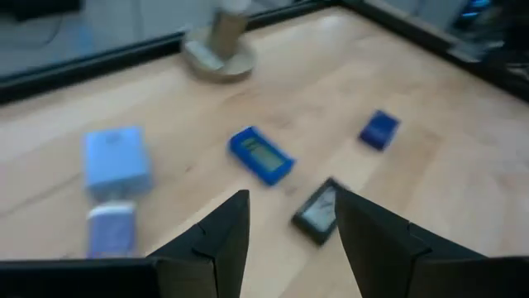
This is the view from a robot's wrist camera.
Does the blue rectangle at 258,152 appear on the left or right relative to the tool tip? Left, judging by the image.
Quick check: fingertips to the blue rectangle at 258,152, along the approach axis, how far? 6.3 inches more.
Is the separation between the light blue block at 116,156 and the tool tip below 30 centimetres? Yes
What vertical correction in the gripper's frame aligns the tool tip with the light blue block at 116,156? Move the gripper 0.9 inches down.
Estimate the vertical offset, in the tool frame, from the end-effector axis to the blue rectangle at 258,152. You'd move 1.5 inches down.
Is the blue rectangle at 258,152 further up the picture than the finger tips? Yes.
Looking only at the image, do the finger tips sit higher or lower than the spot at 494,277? In the image, the finger tips appear higher than the spot at 494,277.
